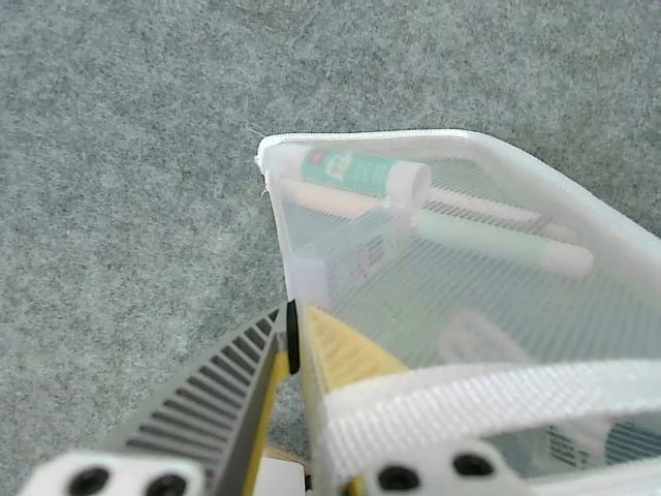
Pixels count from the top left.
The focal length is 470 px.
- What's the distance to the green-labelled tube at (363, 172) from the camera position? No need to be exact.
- 20 cm
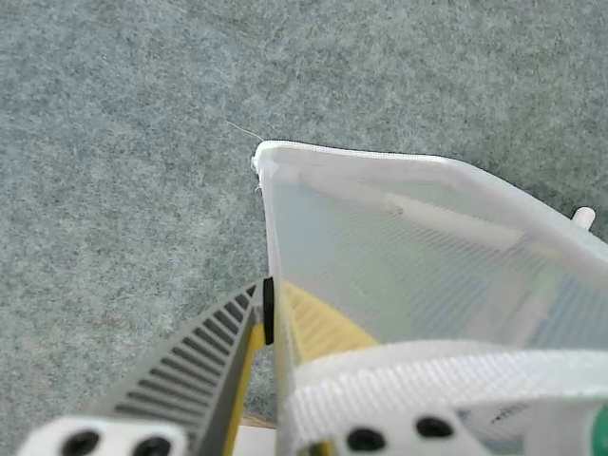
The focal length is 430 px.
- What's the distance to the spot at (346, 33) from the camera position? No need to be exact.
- 25 cm
